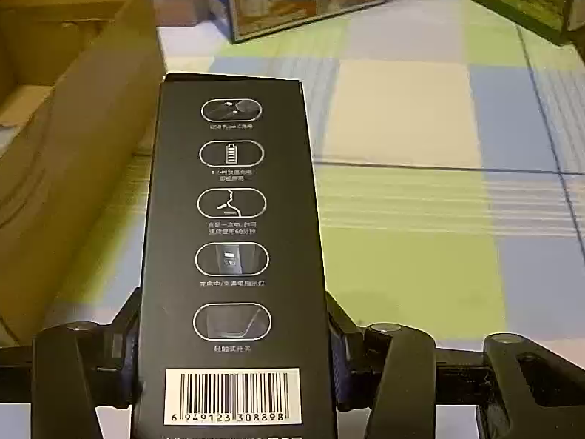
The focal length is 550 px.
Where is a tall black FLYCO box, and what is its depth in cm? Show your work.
Position in the image: (230, 252)
Opposite edges: (144, 264), (322, 267)
Size in the image = sqrt((322 - 144)^2 + (267 - 264)^2) = 178 px
Real size ≈ 3.8 cm
Depth = focal length * real size / size in the image = 550 * 3.8 / 178 = 11.7 cm
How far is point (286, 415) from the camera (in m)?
0.095
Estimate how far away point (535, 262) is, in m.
0.373
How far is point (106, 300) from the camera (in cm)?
40.0
